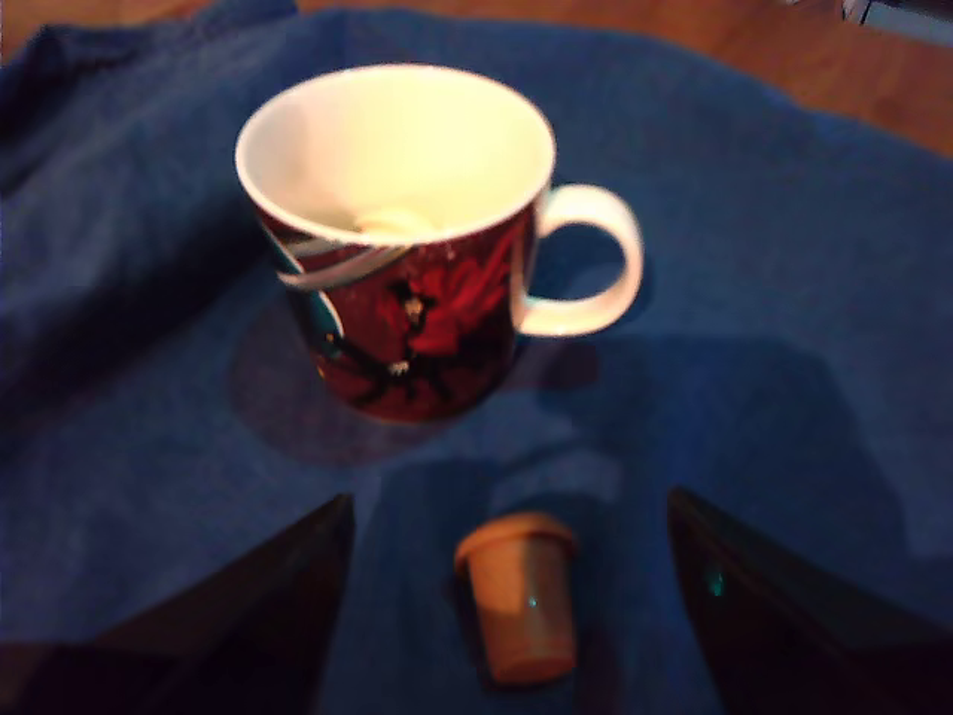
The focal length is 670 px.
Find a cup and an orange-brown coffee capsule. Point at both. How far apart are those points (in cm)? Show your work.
Cup: at (395, 179), depth ≈ 20.9 cm
Orange-brown coffee capsule: at (517, 554), depth ≈ 15.5 cm
Difference in the image plane ≈ 10.7 cm
Depth difference = 20.9 - 15.5 = 5.4 cm
Total distance = √(difference in the image plane² + depth difference²) = √(10.7² + 5.4²) = 12.0 cm
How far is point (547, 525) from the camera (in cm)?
15.9
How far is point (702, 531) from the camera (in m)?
0.108
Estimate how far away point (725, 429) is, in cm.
20.5
